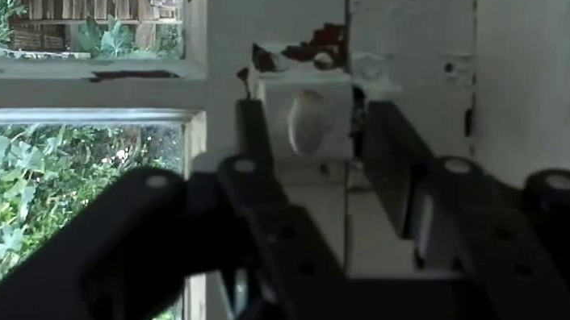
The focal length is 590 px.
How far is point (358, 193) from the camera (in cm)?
20.0
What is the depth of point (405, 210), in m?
0.137
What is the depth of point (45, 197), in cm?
306.0
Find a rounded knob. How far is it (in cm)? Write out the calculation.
Position in the image: (305, 117)
Edge pixels: (310, 90), (310, 155)
Size in pixels = 155 - 90 = 65 px
Actual size: about 2.0 cm
Distance from the camera = focal length * actual size / size in pixels = 590 * 2.0 / 65 = 18.2 cm
